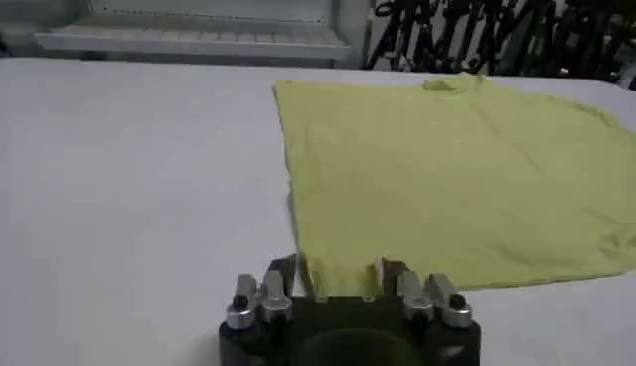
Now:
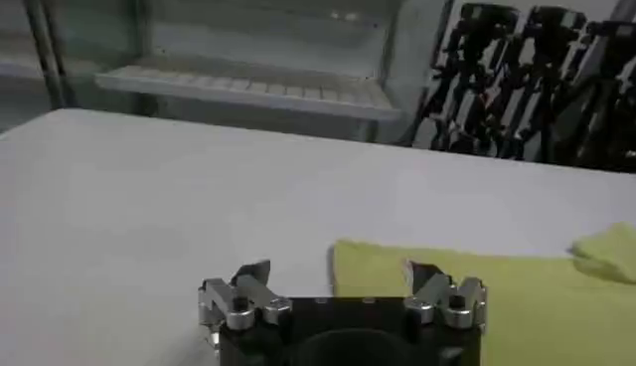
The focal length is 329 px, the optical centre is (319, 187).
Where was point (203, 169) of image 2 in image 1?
[158, 97]
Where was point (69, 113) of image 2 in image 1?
[17, 63]
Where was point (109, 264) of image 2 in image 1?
[84, 163]
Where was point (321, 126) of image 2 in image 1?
hidden
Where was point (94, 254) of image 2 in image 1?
[69, 158]
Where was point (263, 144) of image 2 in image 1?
[214, 76]
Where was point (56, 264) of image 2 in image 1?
[37, 166]
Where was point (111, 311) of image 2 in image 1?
[92, 189]
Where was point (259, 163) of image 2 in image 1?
[210, 90]
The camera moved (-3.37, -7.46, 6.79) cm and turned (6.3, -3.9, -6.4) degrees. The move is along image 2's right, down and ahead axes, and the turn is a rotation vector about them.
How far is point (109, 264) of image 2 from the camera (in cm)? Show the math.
Same point in image 1: (84, 163)
Lens distortion: small
Corrected for the turn = (84, 163) rotated by (-6.3, 3.9, 6.4) degrees = (119, 176)
Disparity in y = 176 - 264 = -88 px
Pixels from centre = 176 - 187 = -11 px
Depth = (focal length * move down - pixels from centre * move ahead) / disparity = (329 * (-7.46) - (-11) * 6.79) / (-88) = (-2454.34 - (-74.69)) / (-88) = -2379.65 / (-88) = 27.0 cm
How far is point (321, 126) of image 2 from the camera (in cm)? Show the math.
Same point in image 1: hidden, so can't triangulate
Estimated depth ~ 135.3 cm
